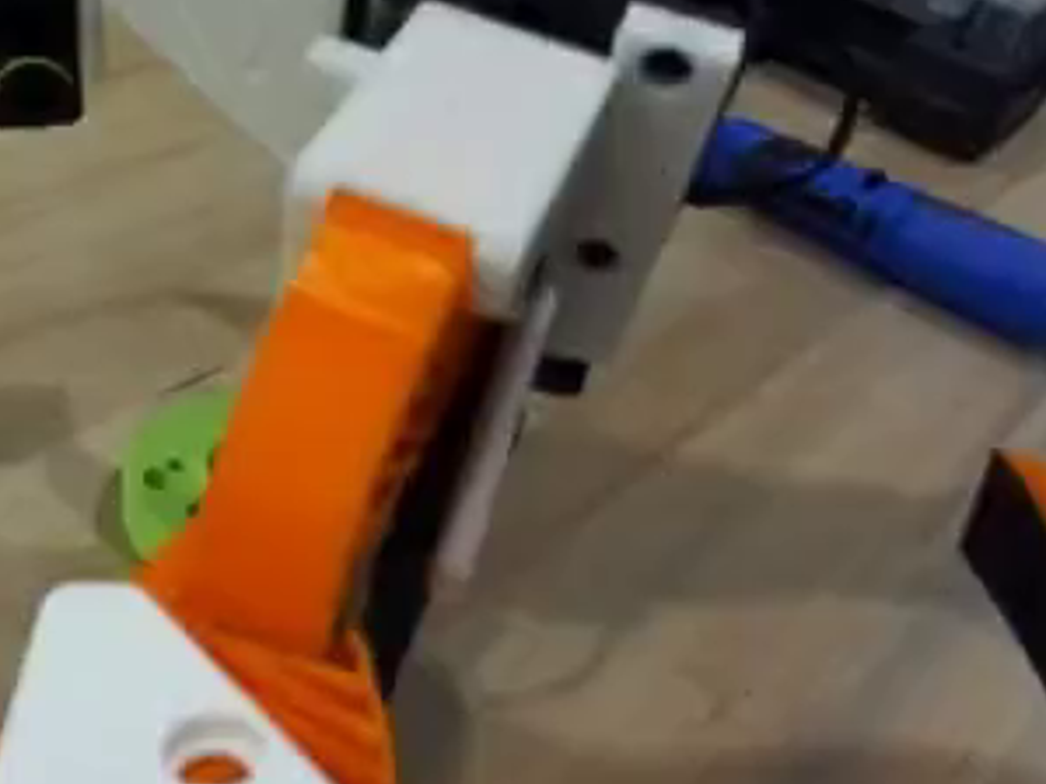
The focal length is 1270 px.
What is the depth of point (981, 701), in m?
0.408
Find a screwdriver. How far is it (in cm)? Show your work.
Location: (984, 271)
Edges: (901, 286), (938, 200)
Apparent span = √((938 − 901)² + (286 − 200)²) = 94 px
Actual span ≈ 4.4 cm
Depth = focal length × actual span ÷ apparent span = 1270 × 4.4 ÷ 94 = 59.4 cm
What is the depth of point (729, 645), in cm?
40.6
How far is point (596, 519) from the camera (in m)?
0.442
